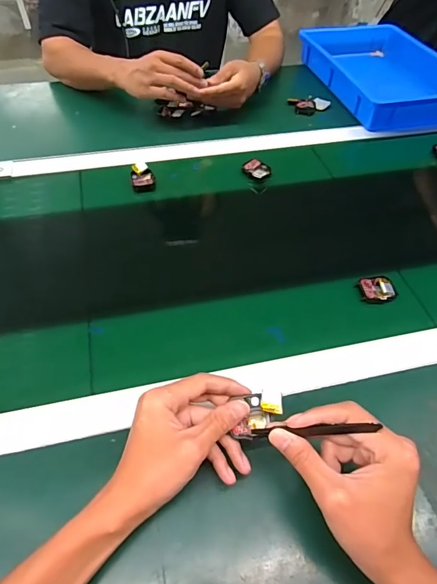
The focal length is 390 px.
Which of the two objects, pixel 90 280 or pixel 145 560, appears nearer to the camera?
pixel 145 560

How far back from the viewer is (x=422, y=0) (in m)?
0.99

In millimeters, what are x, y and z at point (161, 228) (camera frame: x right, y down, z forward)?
(-176, -195, 1206)

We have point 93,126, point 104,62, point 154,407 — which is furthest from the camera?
point 93,126

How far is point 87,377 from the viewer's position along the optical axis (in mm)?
429

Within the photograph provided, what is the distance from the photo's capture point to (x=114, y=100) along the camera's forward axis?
0.84 meters

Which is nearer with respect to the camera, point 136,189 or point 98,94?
point 136,189

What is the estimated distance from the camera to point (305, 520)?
350 mm

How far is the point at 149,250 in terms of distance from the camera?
1.21 m

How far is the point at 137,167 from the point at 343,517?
0.55m

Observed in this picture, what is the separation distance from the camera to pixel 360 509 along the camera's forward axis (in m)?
0.28

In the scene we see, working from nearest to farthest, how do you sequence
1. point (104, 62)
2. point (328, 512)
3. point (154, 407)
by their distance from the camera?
point (328, 512)
point (154, 407)
point (104, 62)

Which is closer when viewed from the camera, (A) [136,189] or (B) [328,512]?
(B) [328,512]

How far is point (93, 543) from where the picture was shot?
0.952 ft

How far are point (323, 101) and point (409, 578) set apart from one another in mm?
771

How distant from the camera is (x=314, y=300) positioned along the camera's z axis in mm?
491

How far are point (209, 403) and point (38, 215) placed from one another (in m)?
0.40

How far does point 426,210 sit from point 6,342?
1.25m

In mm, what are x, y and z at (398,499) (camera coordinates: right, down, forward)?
(126, 145, 282)

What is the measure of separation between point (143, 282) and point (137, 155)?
63.4cm

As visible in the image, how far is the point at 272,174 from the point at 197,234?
62.2 cm

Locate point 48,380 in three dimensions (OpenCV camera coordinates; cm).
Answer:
(-18.5, 9.5, 42.9)

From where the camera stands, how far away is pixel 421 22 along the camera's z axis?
3.347ft
